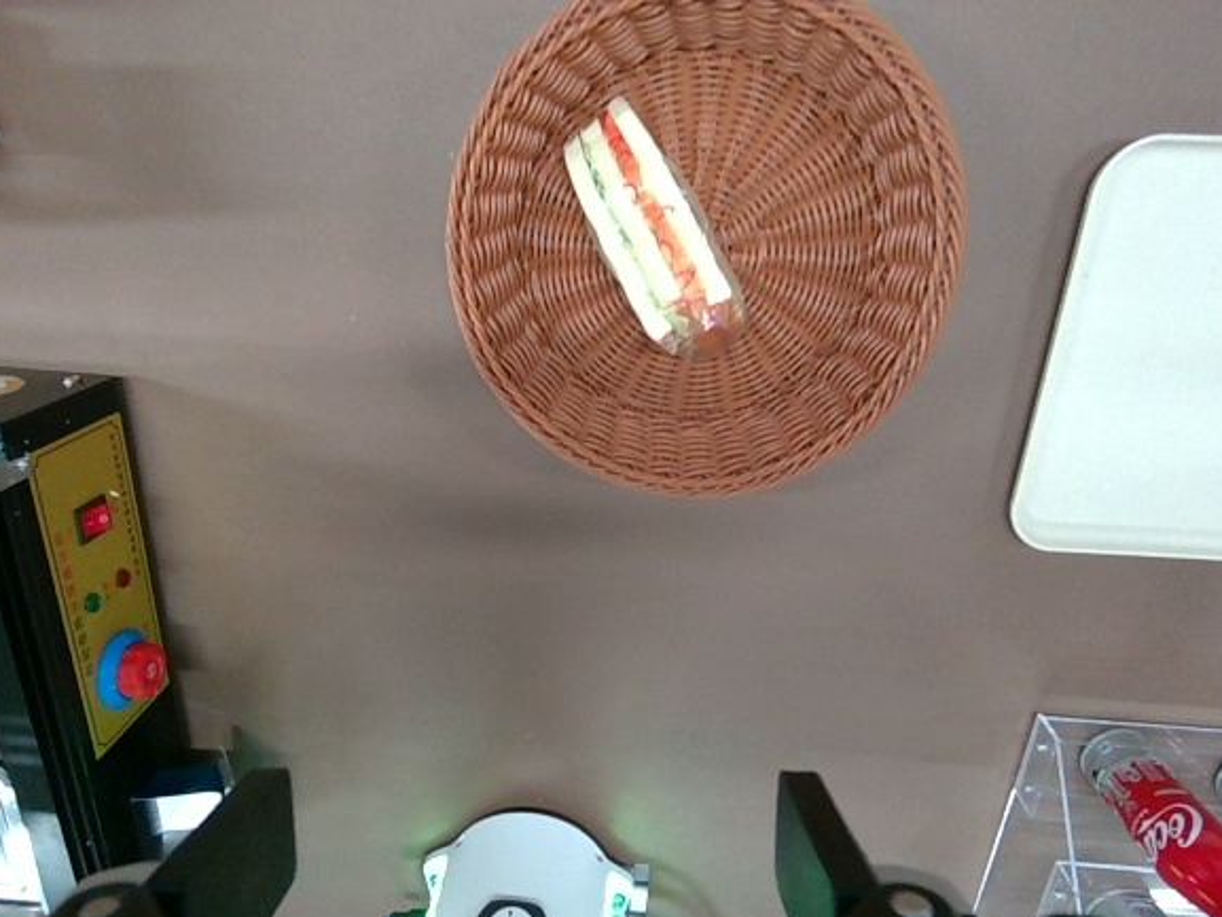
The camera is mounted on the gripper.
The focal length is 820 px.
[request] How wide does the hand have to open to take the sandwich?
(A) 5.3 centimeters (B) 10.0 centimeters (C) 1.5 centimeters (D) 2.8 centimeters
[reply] A
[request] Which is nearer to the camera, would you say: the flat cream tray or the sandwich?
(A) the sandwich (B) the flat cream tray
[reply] A
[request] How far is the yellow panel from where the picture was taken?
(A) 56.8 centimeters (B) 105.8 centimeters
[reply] A
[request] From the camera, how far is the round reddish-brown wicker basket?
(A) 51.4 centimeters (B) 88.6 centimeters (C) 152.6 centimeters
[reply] A
